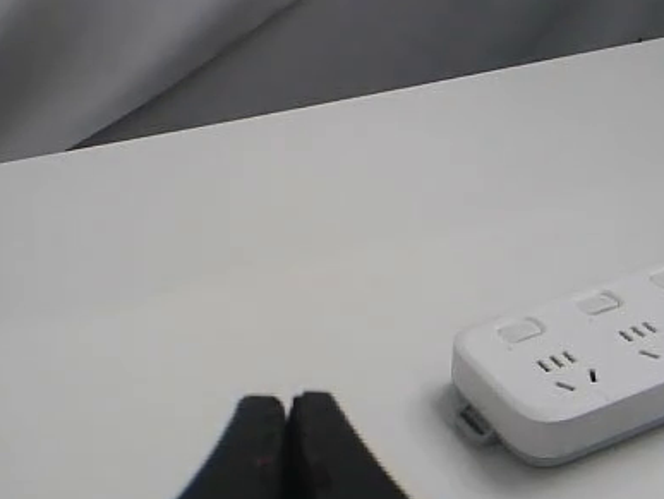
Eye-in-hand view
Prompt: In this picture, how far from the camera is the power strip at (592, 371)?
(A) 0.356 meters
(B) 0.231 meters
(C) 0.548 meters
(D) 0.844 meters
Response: A

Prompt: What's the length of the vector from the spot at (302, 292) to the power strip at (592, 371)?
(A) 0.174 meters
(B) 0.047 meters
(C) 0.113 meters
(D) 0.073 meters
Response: A

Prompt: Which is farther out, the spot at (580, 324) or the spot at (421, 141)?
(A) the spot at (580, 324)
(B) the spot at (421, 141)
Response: B

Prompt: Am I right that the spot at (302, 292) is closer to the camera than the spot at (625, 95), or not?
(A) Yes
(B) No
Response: A

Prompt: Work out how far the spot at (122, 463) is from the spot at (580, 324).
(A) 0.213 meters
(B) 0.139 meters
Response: A

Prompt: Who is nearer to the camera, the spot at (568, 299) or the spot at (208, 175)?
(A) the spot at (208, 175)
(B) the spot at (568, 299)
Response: B

